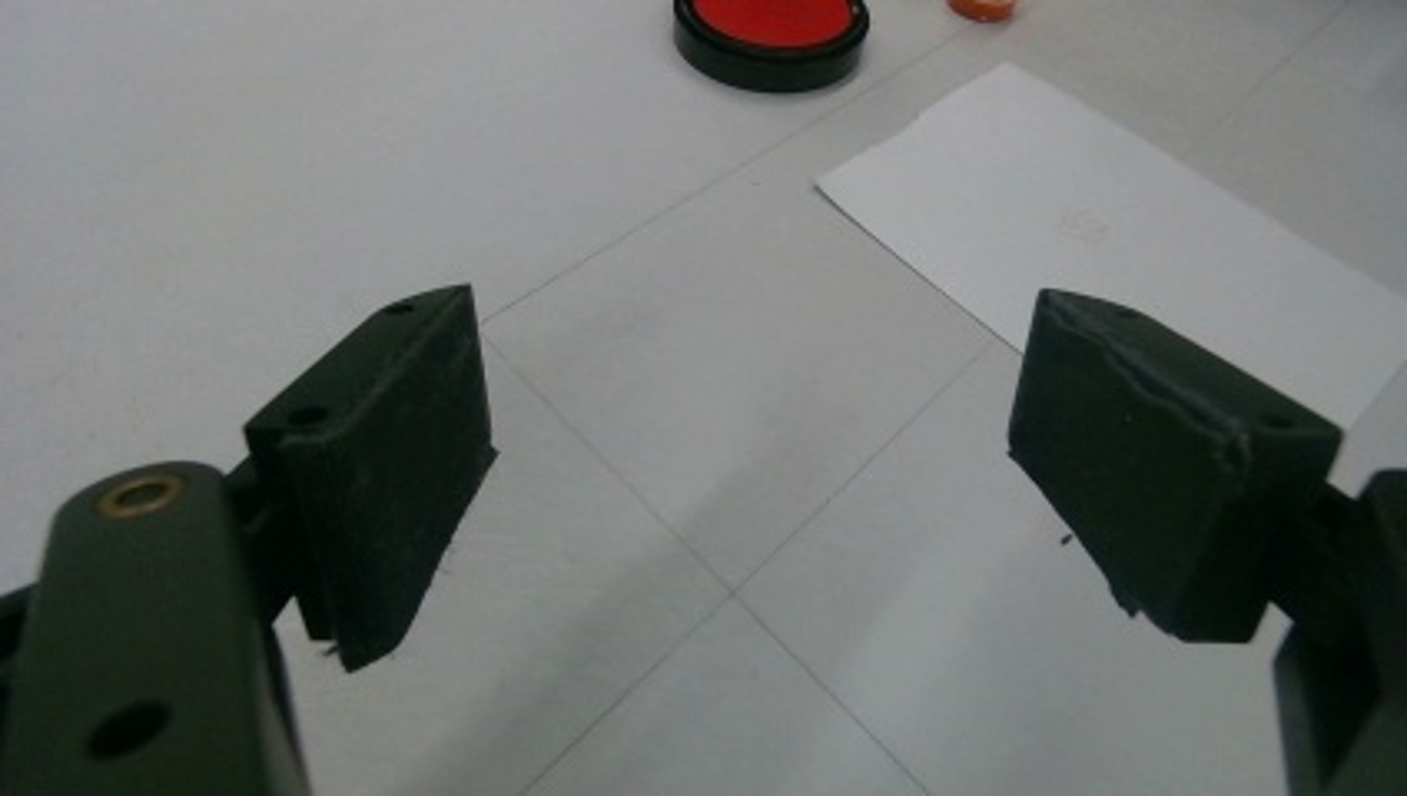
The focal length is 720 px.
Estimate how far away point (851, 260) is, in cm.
20.3
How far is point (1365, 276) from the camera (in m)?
0.214
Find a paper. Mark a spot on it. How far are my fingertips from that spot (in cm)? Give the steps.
Where the fingertips would meet: pixel (735, 367), depth ≈ 10.8 cm
Paper: pixel (1023, 200), depth ≈ 22.2 cm
Ahead = object depth - fingertip depth = 22.2 - 10.8 = 11.4 cm
Right of the fingertips ≈ 9.4 cm
Down from the fingertips ≈ -5.7 cm
Straight-line distance = √(ahead² + right² + down²) = √(11.4² + 9.4² + (-5.7)²) = 15.8 cm
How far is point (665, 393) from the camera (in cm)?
17.5
